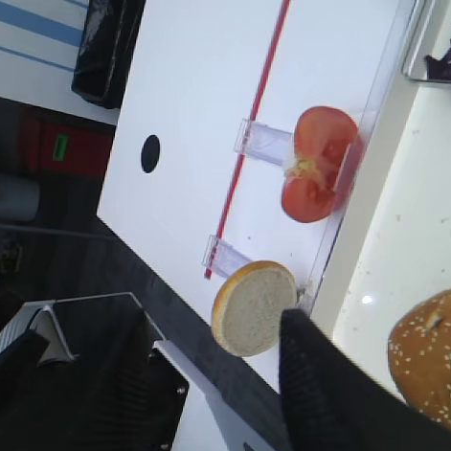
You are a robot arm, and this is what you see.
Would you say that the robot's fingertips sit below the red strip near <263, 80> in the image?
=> Yes.
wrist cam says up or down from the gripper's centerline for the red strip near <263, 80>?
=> Move the hand up.
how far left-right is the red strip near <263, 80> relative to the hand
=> Just about 6 centimeters to the right.
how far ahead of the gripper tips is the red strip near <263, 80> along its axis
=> 43 centimeters.
